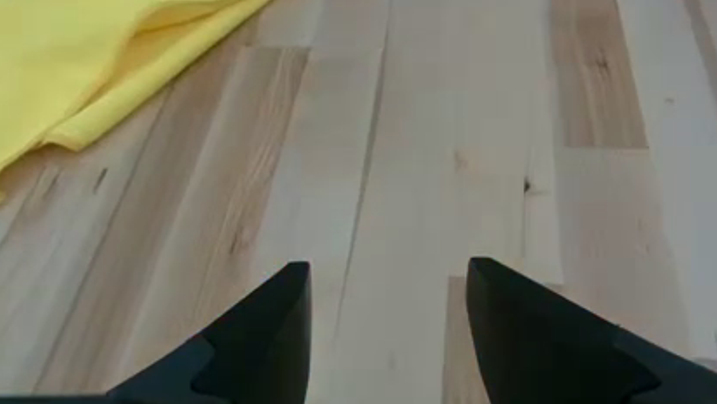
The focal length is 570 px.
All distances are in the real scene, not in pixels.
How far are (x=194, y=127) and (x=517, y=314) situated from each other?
0.845 feet

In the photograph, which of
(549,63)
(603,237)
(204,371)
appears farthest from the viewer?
(549,63)

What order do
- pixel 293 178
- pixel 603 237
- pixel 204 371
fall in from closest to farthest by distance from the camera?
pixel 204 371
pixel 603 237
pixel 293 178

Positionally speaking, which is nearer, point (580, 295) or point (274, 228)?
point (580, 295)

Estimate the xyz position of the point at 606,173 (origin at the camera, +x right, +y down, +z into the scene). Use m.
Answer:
(0.114, -0.013, 0.264)

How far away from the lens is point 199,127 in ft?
1.004

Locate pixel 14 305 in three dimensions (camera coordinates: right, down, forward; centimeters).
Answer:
(-15.7, 4.7, 25.0)

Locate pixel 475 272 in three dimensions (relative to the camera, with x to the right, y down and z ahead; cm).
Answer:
(2.1, 1.3, 10.2)

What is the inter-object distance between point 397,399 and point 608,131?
0.544 ft

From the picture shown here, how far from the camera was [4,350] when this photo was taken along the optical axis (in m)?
0.237

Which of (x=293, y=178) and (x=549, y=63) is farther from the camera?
(x=549, y=63)

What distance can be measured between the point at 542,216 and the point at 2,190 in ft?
0.902

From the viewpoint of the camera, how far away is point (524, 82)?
0.303m

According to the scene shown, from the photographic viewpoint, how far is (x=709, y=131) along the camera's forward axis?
273mm

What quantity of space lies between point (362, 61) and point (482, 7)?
85 millimetres

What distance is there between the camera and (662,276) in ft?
0.762

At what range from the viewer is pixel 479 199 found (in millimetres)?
262

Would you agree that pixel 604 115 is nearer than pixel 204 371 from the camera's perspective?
No

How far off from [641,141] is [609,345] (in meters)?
0.232

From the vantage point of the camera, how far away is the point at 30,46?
0.326 m

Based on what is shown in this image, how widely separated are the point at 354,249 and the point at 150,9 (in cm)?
18.9

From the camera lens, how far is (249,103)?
31.3 centimetres

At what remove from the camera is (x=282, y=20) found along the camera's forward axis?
35.5 cm
